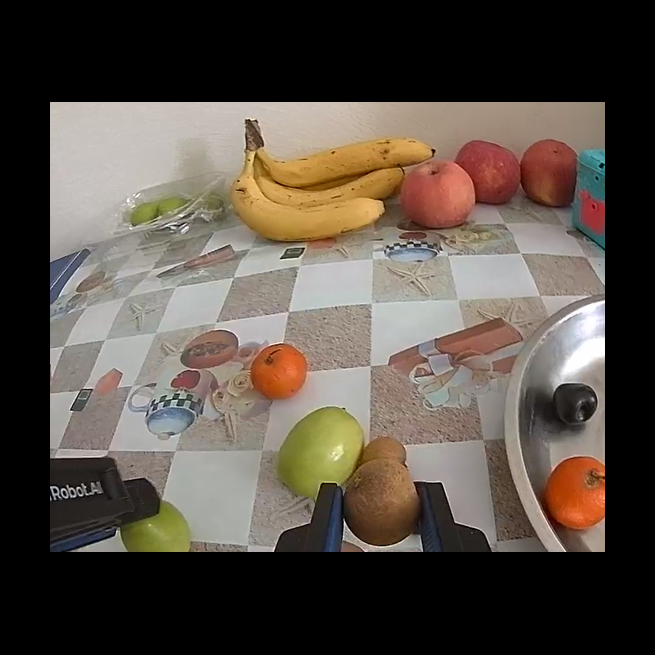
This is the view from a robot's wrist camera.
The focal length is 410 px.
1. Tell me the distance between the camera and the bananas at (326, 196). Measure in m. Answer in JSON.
{"value_m": 0.41}
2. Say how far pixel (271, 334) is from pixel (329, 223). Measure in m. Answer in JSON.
{"value_m": 0.14}
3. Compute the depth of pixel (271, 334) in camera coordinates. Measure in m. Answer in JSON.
{"value_m": 0.31}
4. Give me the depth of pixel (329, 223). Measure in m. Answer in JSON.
{"value_m": 0.38}
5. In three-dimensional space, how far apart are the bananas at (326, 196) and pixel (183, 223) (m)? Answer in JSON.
{"value_m": 0.16}
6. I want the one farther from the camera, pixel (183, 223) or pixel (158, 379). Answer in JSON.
{"value": "pixel (183, 223)"}
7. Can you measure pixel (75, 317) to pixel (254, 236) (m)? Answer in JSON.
{"value_m": 0.23}
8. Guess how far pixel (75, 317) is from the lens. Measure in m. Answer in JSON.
{"value_m": 0.41}
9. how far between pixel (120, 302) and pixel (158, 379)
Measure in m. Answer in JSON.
{"value_m": 0.15}
